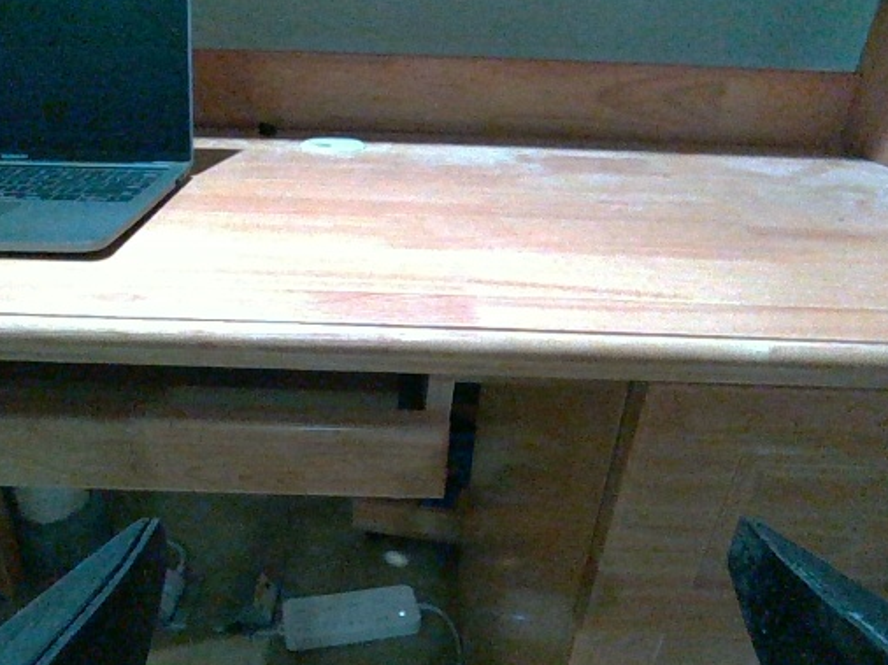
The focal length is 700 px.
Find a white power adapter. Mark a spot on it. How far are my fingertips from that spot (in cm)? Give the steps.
Where the fingertips would meet: at (431, 541), depth ≈ 10.0 cm
White power adapter: at (334, 625), depth ≈ 105.1 cm
Ahead = object depth - fingertip depth = 105.1 - 10.0 = 95.1 cm
Right of the fingertips ≈ -7.1 cm
Down from the fingertips ≈ 34.2 cm
Straight-line distance = sqrt(ahead^2 + right^2 + down^2) = sqrt(95.1^2 + (-7.1)^2 + 34.2^2) = 101.3 cm
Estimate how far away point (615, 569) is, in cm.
41.1
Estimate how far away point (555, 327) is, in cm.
33.9
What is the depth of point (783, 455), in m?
0.36
